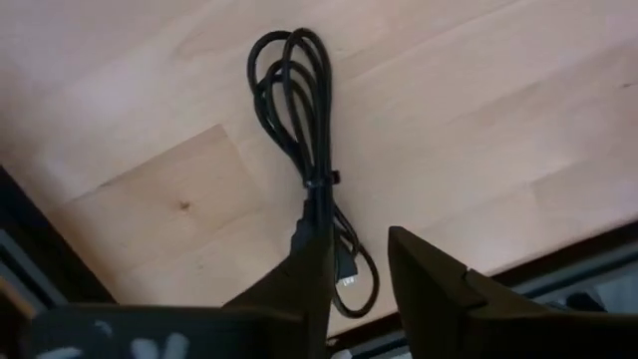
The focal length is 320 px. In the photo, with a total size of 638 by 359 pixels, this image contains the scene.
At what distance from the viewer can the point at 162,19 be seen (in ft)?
0.445

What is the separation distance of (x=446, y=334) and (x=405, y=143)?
0.106m

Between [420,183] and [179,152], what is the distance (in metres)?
0.119

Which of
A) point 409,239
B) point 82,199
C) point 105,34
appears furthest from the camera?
point 82,199

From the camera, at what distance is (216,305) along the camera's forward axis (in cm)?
18.7

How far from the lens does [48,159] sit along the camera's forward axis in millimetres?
155

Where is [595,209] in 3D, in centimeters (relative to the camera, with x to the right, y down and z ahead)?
(14.6, 1.5, 17.0)

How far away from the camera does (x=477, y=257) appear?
17.9 cm

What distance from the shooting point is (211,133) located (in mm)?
153

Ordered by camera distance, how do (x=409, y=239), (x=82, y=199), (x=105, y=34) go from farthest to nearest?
(x=82, y=199) > (x=105, y=34) > (x=409, y=239)

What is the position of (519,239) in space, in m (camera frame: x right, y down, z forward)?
(0.109, 0.031, 0.176)

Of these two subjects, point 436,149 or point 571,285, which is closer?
point 436,149

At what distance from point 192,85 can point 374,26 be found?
8.4 cm

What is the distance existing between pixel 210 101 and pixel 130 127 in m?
0.041

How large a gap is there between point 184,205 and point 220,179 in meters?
0.024

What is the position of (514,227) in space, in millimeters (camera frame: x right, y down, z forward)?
(104, 24, 173)

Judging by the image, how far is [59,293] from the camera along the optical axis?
161mm

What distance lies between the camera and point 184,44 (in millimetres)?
139

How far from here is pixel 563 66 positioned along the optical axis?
0.476 ft

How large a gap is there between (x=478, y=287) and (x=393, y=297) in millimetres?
133

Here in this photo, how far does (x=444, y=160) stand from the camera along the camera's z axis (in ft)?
0.522

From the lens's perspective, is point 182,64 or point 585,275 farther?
point 585,275
